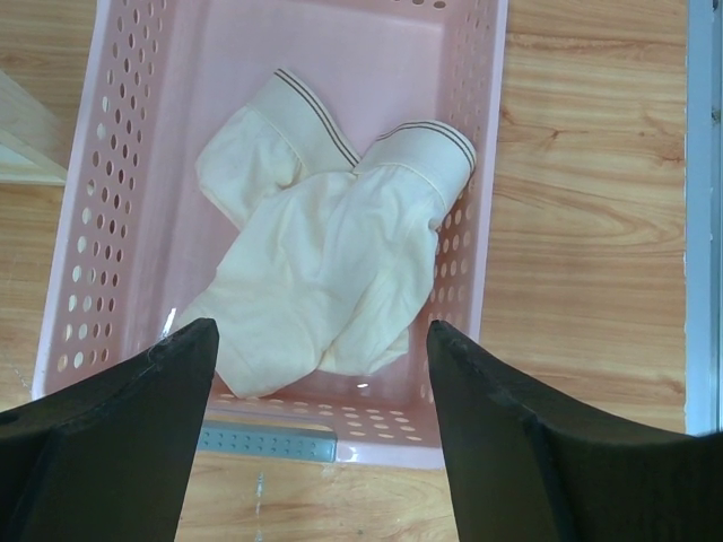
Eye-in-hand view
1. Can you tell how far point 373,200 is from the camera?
250mm from the camera.
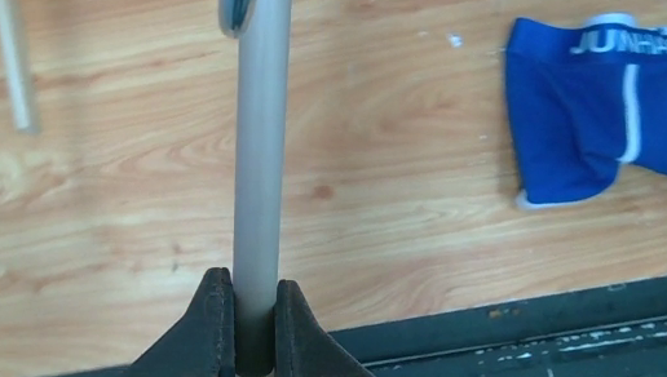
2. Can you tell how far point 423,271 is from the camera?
471mm from the camera.
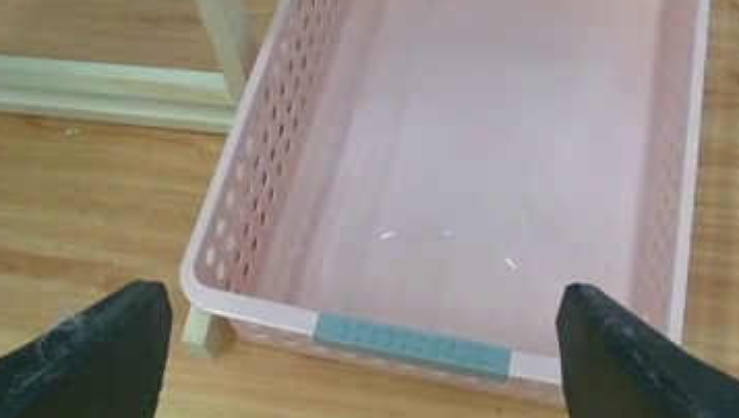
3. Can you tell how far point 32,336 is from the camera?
468mm from the camera.
